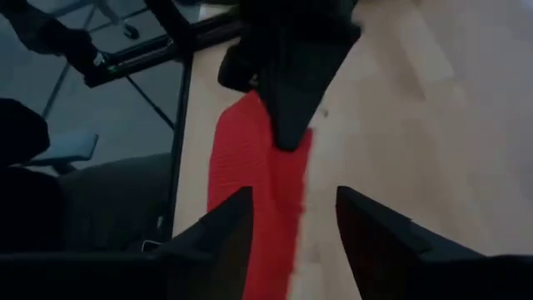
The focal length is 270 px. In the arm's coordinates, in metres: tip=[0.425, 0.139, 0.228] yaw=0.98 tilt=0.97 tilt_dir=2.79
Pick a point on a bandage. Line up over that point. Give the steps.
Bandage: pixel (251, 178)
Where the gripper would land: (347, 276)
Gap right in the picture ≈ -0.027 m
Gap up in the picture ≈ 0.020 m
Picture right, in the arm's axes = (cos(yaw), sin(yaw)) = (cos(0.98), sin(0.98)) = (0.557, 0.830)
Picture up, in the arm's axes = (-sin(yaw), cos(yaw)) = (-0.830, 0.557)
Move = gap right × picture right + gap up × picture up = -0.027 × (0.557, 0.830) + 0.020 × (-0.830, 0.557) = (-0.032, -0.011) m
Goal = tip + move = (0.425, 0.139) + (-0.032, -0.011) = (0.393, 0.128) m
Distance to move = √((-0.032)² + (-0.011)²) = 0.034 m
Lined up to begin with (within 0.02 m)? 0.034 ≥ 0.02, so no
